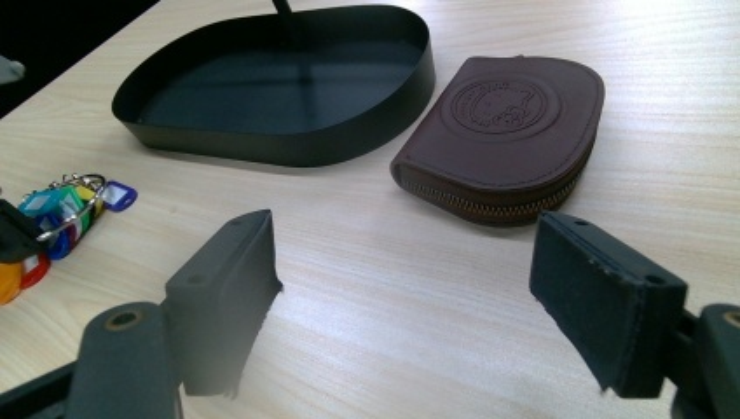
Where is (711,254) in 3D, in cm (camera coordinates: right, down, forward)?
(13.7, 1.8, 15.1)

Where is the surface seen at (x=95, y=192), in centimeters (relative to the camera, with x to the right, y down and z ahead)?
(-20.9, -1.2, 28.8)

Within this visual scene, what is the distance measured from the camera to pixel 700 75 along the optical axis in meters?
0.209

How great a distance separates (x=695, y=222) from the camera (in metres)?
0.161

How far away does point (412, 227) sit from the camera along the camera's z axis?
0.198 metres

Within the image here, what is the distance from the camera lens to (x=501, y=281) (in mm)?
167

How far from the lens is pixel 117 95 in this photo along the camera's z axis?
13.49 inches

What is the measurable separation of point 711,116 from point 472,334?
16.8cm

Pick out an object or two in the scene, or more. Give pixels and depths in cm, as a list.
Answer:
- black tray (288, 138): 23.4 cm

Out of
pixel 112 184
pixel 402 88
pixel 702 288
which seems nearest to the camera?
pixel 702 288

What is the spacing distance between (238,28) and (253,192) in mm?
219

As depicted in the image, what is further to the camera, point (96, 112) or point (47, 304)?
point (96, 112)

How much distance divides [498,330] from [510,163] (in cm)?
7.4

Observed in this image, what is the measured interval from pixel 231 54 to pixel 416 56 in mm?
212

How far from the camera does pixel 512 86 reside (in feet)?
0.677

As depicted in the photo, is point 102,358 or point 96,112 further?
point 96,112

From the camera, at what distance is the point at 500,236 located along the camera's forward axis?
7.15 inches

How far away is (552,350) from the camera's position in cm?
14.5
